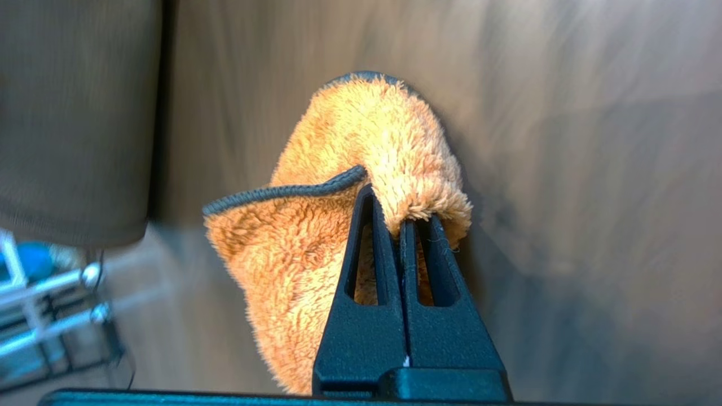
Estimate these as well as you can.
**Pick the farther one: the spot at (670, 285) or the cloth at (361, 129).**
cloth at (361, 129)

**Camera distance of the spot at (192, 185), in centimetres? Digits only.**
34.1

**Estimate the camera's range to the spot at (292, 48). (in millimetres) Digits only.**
195

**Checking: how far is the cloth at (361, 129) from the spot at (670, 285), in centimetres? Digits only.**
10.9

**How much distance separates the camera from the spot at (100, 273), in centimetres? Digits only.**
100.4

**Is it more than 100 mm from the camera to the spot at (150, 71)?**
yes

